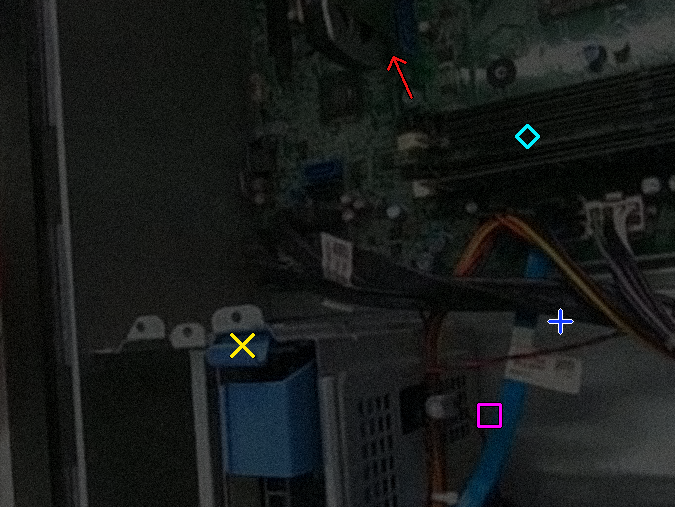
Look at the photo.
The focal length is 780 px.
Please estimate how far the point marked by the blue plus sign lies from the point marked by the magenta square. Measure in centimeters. About 6.4 cm.
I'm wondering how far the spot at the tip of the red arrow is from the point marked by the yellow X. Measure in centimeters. About 17.9 cm.
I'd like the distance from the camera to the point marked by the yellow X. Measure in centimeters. About 21.4 cm.
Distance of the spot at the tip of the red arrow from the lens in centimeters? About 34.6 cm.
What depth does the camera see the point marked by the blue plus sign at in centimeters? About 28.3 cm.
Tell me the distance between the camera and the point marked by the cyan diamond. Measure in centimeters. About 32.1 cm.
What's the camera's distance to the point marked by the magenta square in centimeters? About 32.8 cm.
